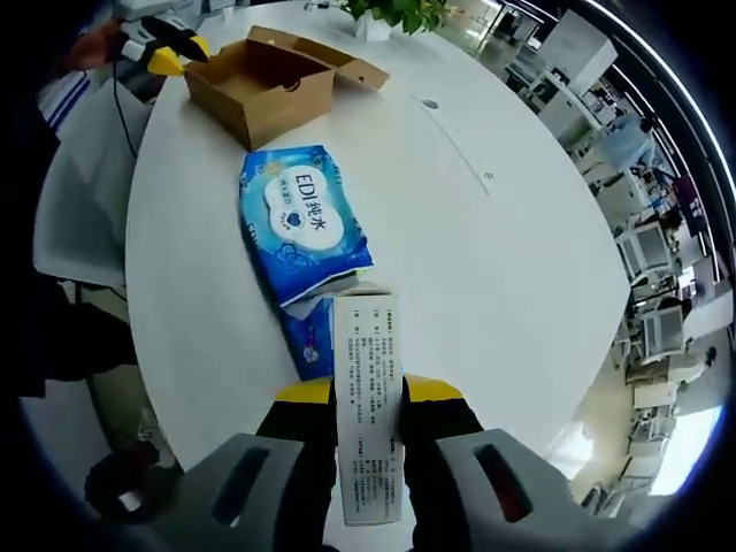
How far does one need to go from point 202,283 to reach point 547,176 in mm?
721

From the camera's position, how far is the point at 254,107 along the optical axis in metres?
0.226

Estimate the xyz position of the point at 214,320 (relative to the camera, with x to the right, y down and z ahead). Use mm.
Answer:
(-165, 52, 219)

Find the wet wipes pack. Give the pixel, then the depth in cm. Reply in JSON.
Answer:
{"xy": [303, 217], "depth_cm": 23.1}

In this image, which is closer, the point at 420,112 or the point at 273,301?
the point at 273,301

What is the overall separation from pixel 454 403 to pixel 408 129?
1.388ft

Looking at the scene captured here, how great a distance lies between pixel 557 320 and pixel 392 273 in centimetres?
31.0

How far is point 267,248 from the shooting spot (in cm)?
21.0

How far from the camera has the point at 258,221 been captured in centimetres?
21.9

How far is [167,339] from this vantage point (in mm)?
196

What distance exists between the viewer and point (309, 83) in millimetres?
256

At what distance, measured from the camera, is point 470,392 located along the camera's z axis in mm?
253

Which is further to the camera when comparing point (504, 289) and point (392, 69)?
point (392, 69)

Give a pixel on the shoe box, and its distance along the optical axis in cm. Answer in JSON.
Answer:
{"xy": [271, 81], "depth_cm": 35.0}

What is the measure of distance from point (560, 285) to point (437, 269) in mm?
275

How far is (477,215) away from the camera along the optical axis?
0.340 metres

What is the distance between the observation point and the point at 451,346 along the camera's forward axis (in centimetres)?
26.7

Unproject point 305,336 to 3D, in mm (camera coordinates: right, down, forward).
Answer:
(-54, 55, 197)
